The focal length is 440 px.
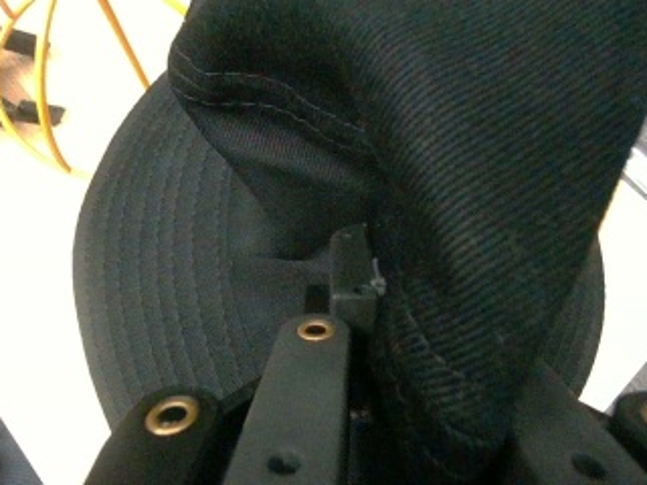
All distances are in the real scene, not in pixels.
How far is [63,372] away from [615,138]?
444mm

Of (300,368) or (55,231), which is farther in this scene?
(55,231)

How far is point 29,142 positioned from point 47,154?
0.025m

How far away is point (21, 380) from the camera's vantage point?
382 millimetres

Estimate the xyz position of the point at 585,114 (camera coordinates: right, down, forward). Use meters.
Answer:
(0.030, -0.015, 0.049)

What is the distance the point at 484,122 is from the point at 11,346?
0.462 meters

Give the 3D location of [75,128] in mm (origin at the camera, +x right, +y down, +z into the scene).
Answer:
(-256, -118, 454)

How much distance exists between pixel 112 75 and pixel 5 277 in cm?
23.3

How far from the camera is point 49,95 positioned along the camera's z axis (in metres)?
0.464

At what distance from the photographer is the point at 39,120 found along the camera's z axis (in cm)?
42.5

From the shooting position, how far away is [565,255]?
51 mm

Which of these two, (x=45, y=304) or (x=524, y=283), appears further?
(x=45, y=304)

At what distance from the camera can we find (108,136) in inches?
17.85

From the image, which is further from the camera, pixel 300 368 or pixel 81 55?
pixel 81 55

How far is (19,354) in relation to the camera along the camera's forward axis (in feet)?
1.274

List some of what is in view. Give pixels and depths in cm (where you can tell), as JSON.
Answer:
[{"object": "wire stand", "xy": [43, 81]}, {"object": "hat", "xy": [466, 130], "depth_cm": 5.2}]

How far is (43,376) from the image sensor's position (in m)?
0.384

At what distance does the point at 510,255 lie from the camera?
5.2 cm
